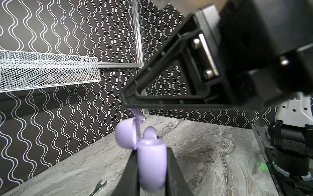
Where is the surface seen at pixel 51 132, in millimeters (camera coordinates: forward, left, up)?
(484, 451, -171)

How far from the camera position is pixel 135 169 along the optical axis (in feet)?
0.234

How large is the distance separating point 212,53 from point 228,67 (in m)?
0.012

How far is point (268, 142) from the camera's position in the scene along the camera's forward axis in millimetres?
452

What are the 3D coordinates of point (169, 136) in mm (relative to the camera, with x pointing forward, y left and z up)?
(577, -85, -220)

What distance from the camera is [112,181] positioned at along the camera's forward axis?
35.8cm

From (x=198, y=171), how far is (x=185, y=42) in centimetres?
41.8

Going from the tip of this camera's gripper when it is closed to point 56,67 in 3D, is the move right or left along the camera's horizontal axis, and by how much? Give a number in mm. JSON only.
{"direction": "left", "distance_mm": 416}

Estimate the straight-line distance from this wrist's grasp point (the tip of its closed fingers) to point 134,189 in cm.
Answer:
3.4

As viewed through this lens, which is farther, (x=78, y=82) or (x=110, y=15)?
(x=110, y=15)

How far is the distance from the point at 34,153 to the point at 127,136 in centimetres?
62.2

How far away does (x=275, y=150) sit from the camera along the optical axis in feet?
1.055

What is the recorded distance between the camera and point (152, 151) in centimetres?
6.9

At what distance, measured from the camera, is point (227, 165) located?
37.2cm

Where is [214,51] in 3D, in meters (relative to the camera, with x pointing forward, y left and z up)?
(0.068, -0.038, 0.024)

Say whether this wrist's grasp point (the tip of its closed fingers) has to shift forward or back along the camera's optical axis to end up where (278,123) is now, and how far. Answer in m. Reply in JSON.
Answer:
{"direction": "forward", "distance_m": 0.204}

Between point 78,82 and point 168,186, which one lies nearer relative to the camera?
point 168,186

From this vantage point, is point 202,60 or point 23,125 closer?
point 202,60

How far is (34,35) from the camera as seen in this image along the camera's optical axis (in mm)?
445

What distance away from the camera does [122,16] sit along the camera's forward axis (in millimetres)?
814

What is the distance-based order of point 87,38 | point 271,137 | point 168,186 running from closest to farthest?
point 168,186 < point 271,137 < point 87,38

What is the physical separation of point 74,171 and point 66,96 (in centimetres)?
31.2

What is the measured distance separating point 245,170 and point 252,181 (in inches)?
1.43

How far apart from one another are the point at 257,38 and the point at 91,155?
24.55 inches

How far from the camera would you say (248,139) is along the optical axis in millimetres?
489

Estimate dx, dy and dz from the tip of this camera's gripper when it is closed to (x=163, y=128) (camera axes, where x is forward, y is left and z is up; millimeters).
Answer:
(573, -58, -157)

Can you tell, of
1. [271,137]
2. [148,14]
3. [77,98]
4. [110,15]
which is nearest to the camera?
[271,137]
